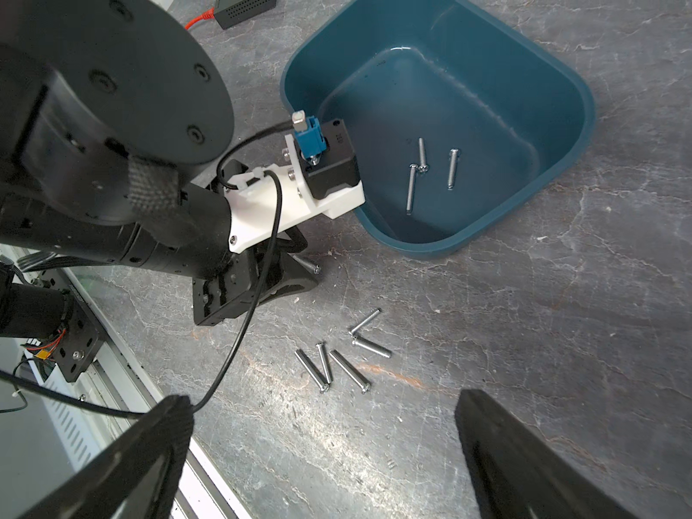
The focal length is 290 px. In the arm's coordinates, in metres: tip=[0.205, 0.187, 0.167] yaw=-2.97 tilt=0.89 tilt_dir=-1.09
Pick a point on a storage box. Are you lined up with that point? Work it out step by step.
Storage box: at (580, 104)
Going straight down, the gripper lands at: (396, 390)
Offset right in the image ≈ 0.140 m
Offset up in the image ≈ 0.162 m
Image right, in the arm's axes = (cos(yaw), sin(yaw)) = (cos(-2.97), sin(-2.97)) = (-0.985, -0.171)
Image up, in the arm's axes = (-sin(yaw), cos(yaw)) = (0.171, -0.985)
Move = offset right · image right + offset up · image up = 0.140 · (-0.985, -0.171) + 0.162 · (0.171, -0.985) = (-0.110, -0.184) m
Goal = tip + move = (0.205, 0.187) + (-0.110, -0.184) = (0.095, 0.003) m
Length of the move = √((-0.110)² + (-0.184)²) = 0.214 m
Lined up (within 0.02 m)? 0.214 ≥ 0.02, so no
